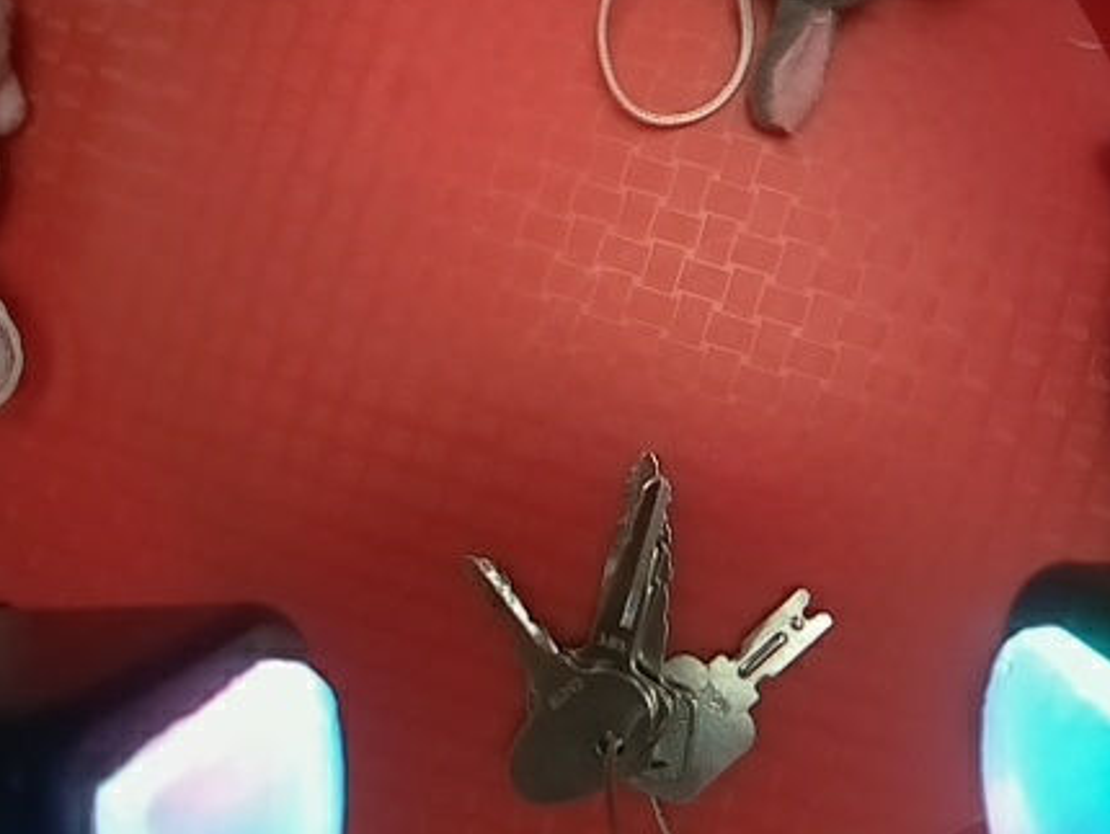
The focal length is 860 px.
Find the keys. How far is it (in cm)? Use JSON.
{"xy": [636, 675], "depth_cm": 16.4}
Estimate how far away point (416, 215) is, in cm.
17.3
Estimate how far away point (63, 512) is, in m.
0.177
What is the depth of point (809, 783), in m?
0.169
